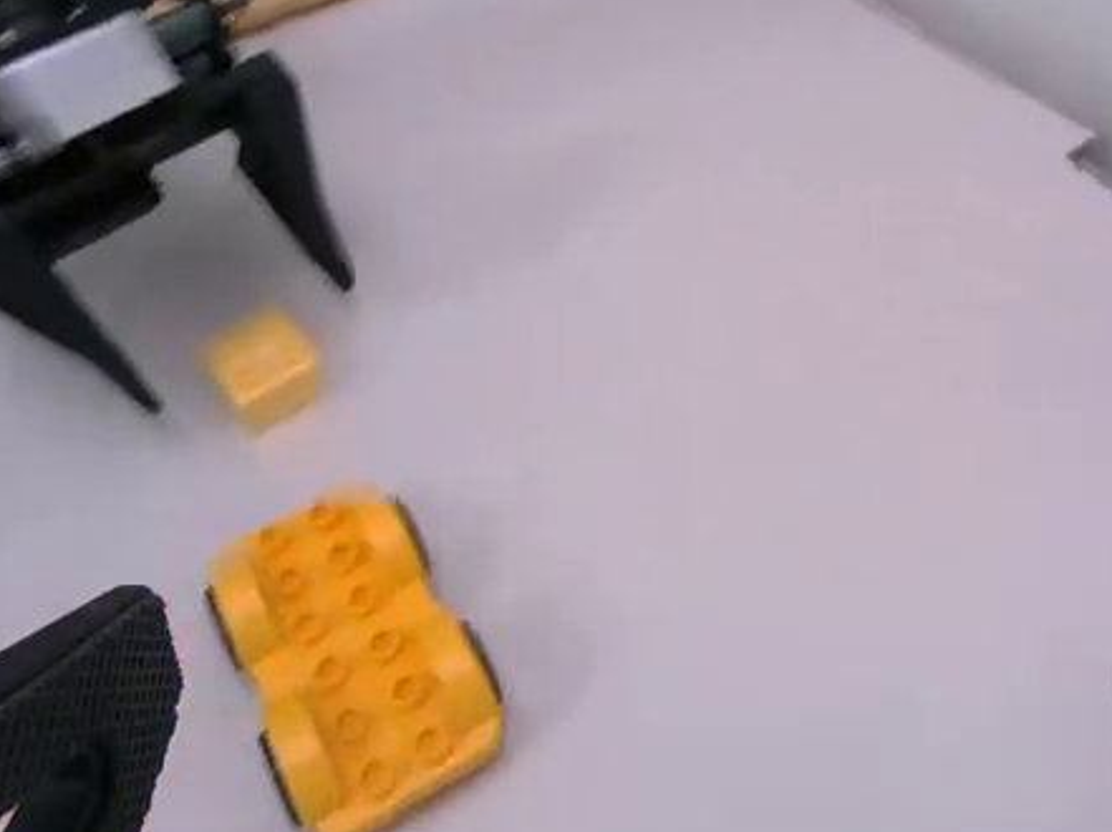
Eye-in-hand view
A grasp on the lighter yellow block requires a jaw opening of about 3 centimetres.
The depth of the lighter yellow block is 35 centimetres.
